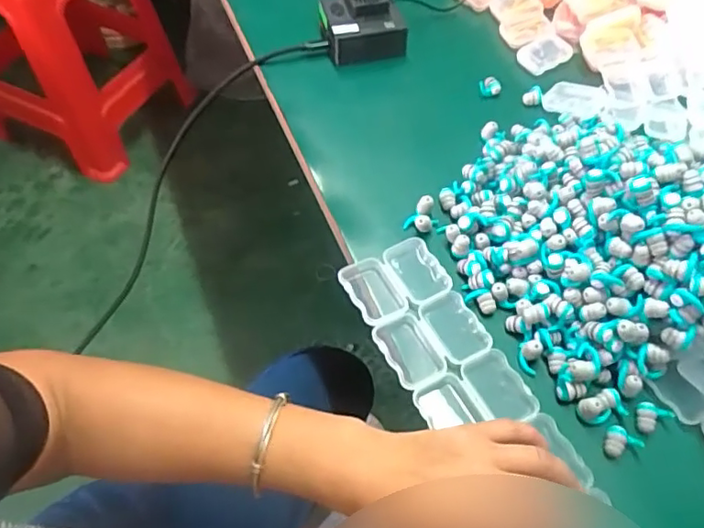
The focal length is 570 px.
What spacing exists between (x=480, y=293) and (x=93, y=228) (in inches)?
49.22

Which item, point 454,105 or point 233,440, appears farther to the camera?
point 454,105

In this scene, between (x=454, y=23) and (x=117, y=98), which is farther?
(x=117, y=98)

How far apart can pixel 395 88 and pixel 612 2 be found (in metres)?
0.25

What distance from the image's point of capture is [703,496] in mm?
360

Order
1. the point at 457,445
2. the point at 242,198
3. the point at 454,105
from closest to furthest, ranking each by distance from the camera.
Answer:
the point at 457,445 < the point at 454,105 < the point at 242,198

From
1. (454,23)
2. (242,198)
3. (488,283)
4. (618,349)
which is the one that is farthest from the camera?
(242,198)

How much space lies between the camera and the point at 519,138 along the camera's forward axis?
509 mm

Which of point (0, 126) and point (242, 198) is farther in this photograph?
point (0, 126)

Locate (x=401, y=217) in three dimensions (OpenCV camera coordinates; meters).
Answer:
(0.044, -0.039, 0.484)

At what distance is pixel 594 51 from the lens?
1.857 feet

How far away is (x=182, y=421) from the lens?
33.7cm

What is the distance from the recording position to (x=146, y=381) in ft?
1.17

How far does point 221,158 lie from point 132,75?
1.029ft

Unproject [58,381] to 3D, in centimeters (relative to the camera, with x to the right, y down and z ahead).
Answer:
(-16.8, 6.9, 34.3)

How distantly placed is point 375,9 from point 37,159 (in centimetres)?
135.0

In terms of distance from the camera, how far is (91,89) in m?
1.43

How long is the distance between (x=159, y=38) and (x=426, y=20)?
1.35 metres

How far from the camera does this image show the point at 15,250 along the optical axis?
145.0 cm

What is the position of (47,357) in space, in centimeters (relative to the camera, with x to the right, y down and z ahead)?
(-18.1, 5.7, 35.7)

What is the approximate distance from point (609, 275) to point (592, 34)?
31.4 cm

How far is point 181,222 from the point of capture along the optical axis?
4.685 feet

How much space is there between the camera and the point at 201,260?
1.38 metres
